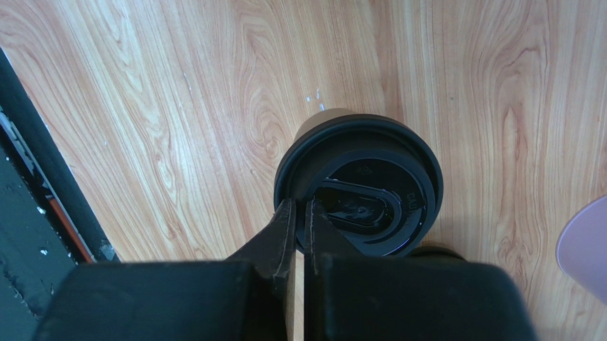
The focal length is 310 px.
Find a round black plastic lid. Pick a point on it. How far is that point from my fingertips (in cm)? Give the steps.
Where the fingertips would meet: pixel (298, 204), depth ≈ 14.9 cm
Round black plastic lid: pixel (417, 177), depth ≈ 14.4 cm
Forward = object depth - fingertip depth = 14.4 - 14.9 = -0.5 cm
Right of the fingertips ≈ 5.6 cm
Down from the fingertips ≈ -1.3 cm
Distance = sqrt(forward^2 + right^2 + down^2) = sqrt((-0.5)^2 + 5.6^2 + (-1.3)^2) = 5.8 cm
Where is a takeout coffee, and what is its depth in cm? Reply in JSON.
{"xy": [356, 206], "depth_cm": 15.0}
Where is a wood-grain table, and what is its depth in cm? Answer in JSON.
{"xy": [178, 107], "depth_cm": 23.2}
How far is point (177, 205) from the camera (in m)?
0.263
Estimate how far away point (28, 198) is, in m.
0.255
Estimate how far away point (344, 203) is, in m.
0.149
